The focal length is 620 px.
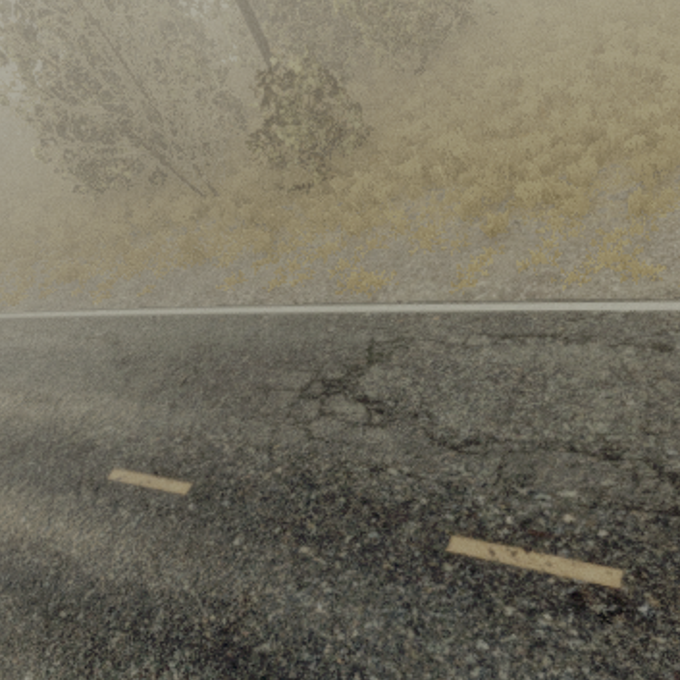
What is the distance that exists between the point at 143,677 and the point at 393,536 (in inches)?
127

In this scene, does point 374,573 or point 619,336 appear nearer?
point 374,573

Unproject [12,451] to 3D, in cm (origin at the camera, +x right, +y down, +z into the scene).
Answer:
(-571, 201, 1173)

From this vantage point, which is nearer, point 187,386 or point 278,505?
point 278,505

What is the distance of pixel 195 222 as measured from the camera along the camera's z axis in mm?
16156

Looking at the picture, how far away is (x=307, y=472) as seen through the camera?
26.4 feet

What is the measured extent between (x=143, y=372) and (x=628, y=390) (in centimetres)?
844

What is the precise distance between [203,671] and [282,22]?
17.2 metres

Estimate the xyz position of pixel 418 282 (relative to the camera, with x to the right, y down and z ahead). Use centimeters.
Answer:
(137, -95, 1021)

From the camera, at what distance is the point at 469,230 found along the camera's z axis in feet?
34.8

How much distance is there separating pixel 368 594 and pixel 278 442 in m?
2.83

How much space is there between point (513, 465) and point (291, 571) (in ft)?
9.21

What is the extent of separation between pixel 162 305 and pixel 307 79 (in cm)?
565

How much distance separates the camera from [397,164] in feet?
44.8

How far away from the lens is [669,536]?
534 cm

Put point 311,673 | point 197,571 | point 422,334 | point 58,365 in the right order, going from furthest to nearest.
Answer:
1. point 58,365
2. point 422,334
3. point 197,571
4. point 311,673

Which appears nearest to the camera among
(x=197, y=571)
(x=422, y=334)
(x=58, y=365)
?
(x=197, y=571)

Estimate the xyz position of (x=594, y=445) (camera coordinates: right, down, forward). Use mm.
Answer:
(2772, 1155, 6350)

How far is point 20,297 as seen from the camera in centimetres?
1732

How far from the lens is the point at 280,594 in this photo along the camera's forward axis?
6979 millimetres

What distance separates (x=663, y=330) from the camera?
7.04m

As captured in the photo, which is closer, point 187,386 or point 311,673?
point 311,673

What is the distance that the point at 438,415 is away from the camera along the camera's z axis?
25.3 ft
